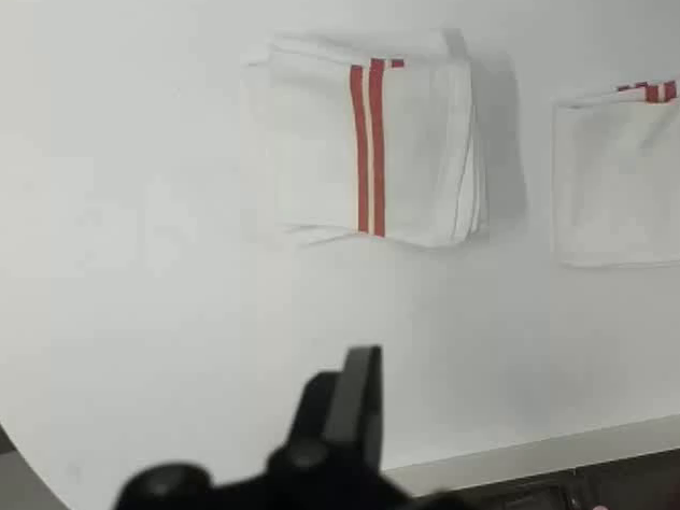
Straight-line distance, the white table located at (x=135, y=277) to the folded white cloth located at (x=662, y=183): 47 centimetres.
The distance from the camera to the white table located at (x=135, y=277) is 74 centimetres.
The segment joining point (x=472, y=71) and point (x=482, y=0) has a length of 5 centimetres.
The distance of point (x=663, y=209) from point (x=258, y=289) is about 36 centimetres.
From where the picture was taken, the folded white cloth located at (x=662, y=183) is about 63 centimetres away.
